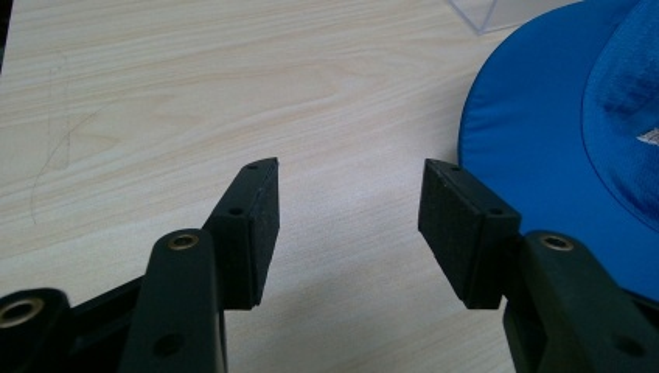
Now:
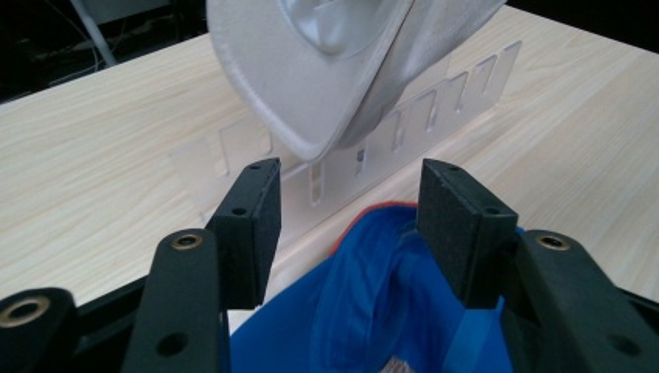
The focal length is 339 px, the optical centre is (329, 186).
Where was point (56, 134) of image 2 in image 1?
out of view
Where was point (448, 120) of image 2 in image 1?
out of view
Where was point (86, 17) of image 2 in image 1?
out of view
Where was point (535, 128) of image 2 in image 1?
out of view
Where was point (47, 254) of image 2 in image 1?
out of view
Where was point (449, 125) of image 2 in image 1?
out of view
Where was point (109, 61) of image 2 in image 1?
out of view
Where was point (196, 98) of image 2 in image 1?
out of view
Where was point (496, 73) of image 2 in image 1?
out of view
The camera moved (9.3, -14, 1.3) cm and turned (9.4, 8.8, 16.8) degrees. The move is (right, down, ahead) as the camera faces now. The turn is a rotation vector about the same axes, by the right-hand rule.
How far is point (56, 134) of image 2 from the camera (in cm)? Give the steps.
In image 1: out of view, so can't triangulate
Estimated depth ~ 33.2 cm
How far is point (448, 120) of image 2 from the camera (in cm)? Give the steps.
In image 1: out of view, so can't triangulate
Estimated depth ~ 29.6 cm
